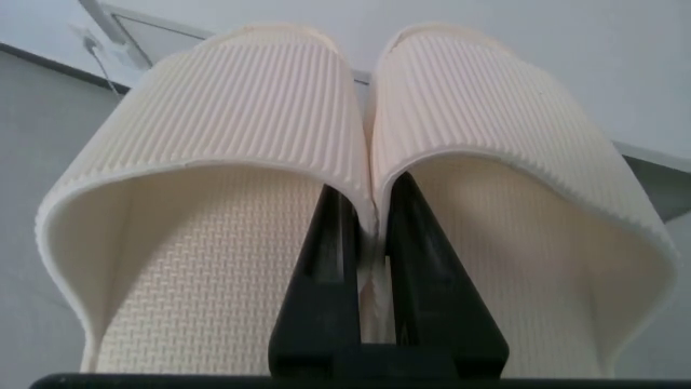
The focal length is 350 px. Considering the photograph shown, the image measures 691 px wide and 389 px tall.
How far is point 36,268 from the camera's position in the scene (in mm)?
1049

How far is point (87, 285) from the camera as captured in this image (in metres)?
0.155

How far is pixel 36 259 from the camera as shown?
105.8 centimetres
